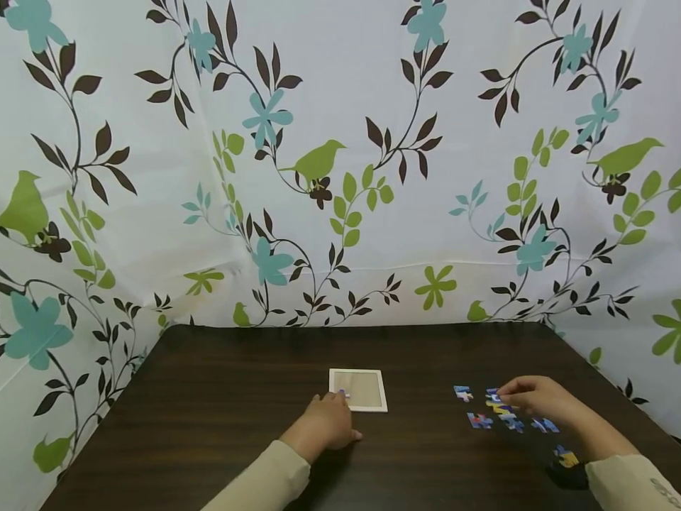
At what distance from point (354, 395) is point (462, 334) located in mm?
362

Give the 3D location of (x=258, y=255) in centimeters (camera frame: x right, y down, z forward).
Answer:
(-16.3, -0.1, 63.4)

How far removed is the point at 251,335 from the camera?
836 millimetres

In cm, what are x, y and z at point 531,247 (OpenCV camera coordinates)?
(40.5, -1.8, 72.0)

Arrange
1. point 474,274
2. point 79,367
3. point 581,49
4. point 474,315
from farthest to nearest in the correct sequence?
point 474,315 > point 474,274 > point 581,49 > point 79,367

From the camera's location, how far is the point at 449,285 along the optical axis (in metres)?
0.767

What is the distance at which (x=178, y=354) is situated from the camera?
734mm

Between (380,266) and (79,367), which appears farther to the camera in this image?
(380,266)

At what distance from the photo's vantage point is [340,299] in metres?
0.731

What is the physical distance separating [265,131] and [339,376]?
1.788 ft

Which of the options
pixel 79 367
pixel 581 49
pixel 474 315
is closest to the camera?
pixel 79 367

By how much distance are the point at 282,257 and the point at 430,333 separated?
1.525ft

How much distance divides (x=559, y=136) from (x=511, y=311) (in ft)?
1.471

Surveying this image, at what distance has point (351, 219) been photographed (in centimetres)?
62.4

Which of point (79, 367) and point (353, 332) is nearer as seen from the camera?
point (79, 367)

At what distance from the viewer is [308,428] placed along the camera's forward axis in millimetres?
446

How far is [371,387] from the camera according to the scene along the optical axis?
2.173 ft

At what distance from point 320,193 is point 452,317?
0.498 m

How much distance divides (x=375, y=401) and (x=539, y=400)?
26.9cm

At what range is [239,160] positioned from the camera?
0.536m

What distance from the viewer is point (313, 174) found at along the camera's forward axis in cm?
56.6

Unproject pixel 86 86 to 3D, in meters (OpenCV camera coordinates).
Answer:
(-0.353, -0.261, 0.429)

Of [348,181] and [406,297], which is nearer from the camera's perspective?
[348,181]
